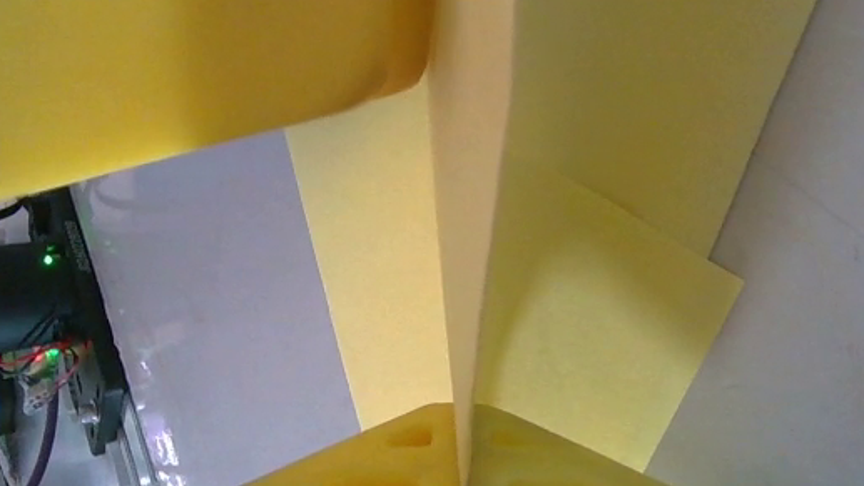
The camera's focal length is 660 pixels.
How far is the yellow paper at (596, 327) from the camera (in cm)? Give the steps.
Physical size ≈ 3.2 cm
Edges: (489, 274), (693, 375)
Apparent size = √((693 - 489)² + (375 - 274)²) = 228 px
Depth = focal length · physical size / apparent size = 660 · 3.2 / 228 = 9.3 cm
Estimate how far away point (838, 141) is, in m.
0.068
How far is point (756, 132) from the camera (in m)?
0.074
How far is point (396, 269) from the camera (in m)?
0.133
